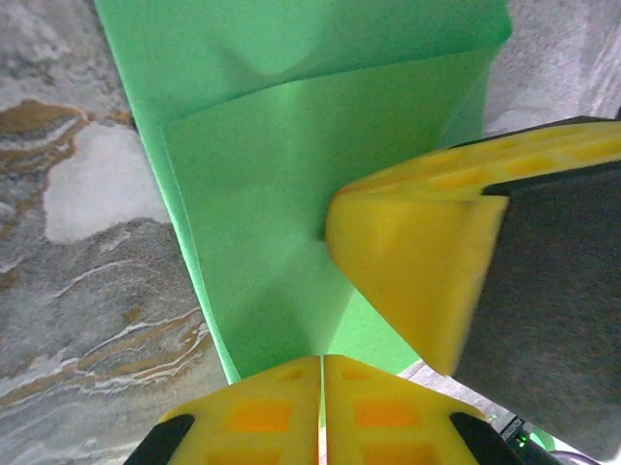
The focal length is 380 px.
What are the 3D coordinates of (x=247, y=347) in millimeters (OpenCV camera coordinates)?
(-16, 27, 88)

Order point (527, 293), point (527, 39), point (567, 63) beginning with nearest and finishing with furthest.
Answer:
point (527, 293) → point (527, 39) → point (567, 63)

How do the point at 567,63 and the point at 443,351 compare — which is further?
the point at 567,63

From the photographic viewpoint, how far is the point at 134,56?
0.05 metres

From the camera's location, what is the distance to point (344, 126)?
8.0 centimetres

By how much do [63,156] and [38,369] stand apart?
0.04 metres

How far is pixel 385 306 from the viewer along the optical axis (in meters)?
0.08

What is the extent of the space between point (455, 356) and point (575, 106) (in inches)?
5.90

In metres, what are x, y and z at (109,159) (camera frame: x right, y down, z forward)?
(-0.030, -0.011, 0.056)

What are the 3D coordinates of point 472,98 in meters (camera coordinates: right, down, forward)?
(0.045, -0.039, 0.108)

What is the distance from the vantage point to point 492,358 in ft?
0.21

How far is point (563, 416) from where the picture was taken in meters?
0.06

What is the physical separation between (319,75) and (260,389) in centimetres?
6.1

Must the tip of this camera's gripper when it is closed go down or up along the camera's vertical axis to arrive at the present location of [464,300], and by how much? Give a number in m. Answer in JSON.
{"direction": "up", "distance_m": 0.024}

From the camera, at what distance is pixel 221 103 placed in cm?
6.2

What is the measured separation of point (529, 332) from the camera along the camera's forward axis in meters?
0.06

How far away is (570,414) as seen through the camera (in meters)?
0.06

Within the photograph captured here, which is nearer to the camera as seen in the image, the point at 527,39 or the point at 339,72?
the point at 339,72

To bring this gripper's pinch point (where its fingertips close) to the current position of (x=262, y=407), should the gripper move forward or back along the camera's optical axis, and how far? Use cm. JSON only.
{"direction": "back", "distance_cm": 2.3}

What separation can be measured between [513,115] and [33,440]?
15.4 centimetres

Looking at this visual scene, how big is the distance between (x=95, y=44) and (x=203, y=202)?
28 mm

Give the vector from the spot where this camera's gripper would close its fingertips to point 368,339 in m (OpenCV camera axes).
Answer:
(0.016, 0.000, 0.031)

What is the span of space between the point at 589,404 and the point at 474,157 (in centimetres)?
5.0

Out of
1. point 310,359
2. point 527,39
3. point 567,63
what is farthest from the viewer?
point 567,63

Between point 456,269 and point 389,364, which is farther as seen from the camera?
point 389,364

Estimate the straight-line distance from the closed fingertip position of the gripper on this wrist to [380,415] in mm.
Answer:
25

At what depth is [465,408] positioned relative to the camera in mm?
64
